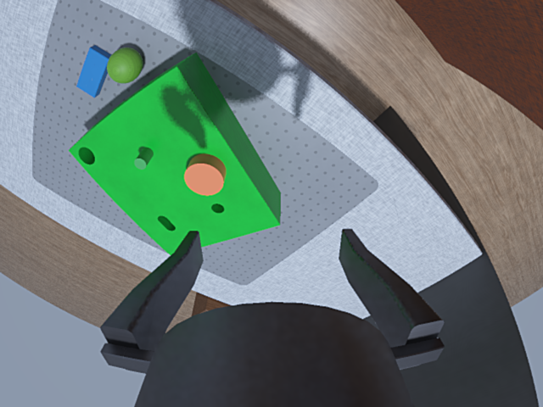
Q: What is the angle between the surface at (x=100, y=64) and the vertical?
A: 89 deg
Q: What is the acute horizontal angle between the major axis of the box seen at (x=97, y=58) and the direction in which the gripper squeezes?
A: 50 deg
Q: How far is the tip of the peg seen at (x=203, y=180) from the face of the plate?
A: 1.7 centimetres
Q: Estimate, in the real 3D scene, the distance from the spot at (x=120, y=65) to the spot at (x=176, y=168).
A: 12.5 centimetres
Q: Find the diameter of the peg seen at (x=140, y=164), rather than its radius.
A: 1.4 centimetres
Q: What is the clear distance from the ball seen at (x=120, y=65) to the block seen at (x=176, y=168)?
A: 1.3 centimetres
